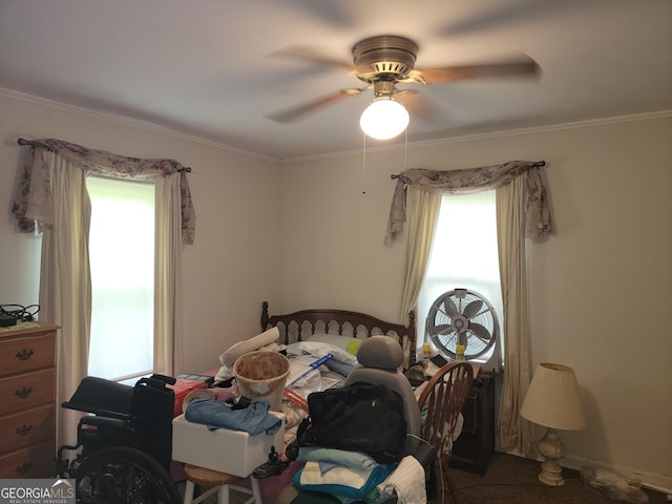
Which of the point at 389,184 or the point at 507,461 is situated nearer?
the point at 507,461

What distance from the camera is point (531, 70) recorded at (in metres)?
2.09

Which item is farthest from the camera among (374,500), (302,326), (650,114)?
(302,326)

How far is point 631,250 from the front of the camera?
3.07 meters

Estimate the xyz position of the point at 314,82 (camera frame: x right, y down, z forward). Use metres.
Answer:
(-0.12, -0.92, 2.41)

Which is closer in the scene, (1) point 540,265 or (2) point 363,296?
(1) point 540,265

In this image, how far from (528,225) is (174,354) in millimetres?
2863

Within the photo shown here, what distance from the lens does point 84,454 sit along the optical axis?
224 cm

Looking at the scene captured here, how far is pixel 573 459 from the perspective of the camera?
3234 millimetres

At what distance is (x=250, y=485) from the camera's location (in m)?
2.25

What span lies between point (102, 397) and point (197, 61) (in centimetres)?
178

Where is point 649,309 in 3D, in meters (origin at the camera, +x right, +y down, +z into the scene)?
(2.13, 0.39, 3.01)

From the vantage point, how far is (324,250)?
4.42 m

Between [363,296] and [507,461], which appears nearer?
[507,461]

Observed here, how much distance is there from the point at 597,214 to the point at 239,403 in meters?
2.76

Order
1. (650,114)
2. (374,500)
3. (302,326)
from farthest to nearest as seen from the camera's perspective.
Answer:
1. (302,326)
2. (650,114)
3. (374,500)

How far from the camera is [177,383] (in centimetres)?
290

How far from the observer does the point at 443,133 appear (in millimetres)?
3564

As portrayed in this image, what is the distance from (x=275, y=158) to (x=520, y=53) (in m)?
2.92

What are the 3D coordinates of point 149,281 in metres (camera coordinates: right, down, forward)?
(-1.42, 0.23, 3.38)

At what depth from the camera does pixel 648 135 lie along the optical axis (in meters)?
3.01

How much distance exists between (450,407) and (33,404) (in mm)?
2212

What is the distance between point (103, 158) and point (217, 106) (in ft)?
2.84
